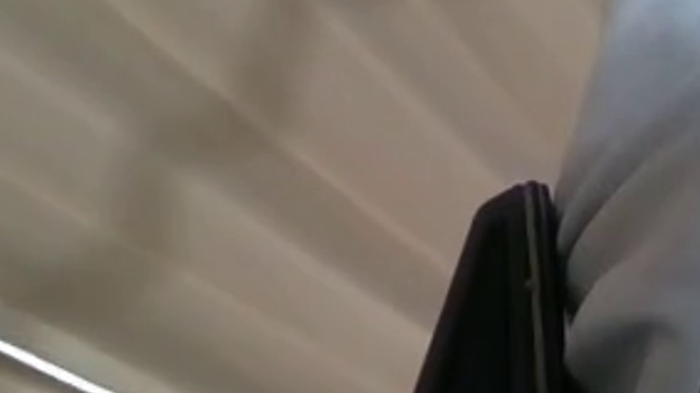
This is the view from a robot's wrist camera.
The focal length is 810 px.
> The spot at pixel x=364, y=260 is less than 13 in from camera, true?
No.
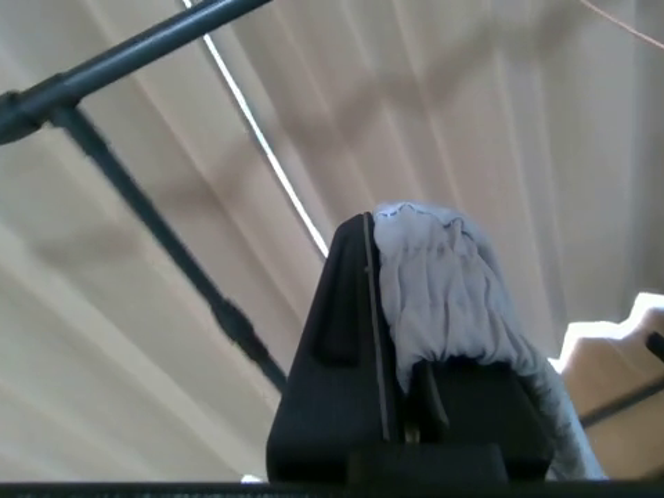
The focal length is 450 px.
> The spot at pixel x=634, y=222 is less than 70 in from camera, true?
Yes.
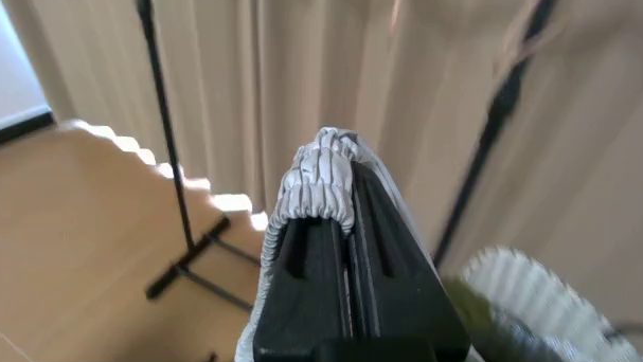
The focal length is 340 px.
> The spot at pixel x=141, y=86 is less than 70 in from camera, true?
Yes.
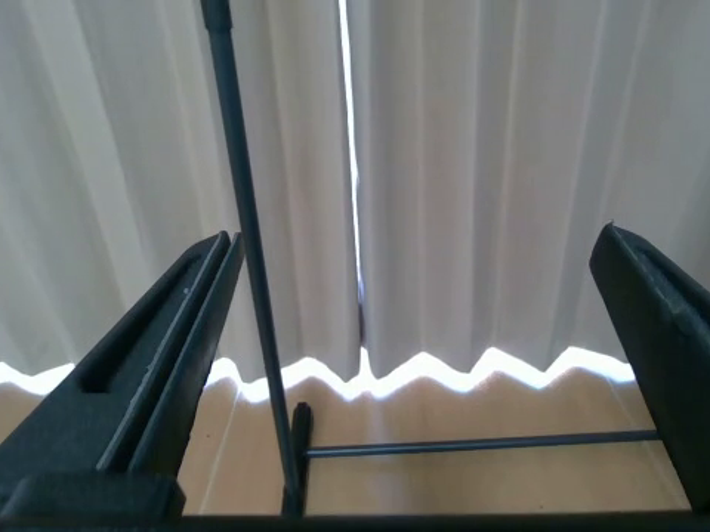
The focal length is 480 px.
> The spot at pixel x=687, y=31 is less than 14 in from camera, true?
No.
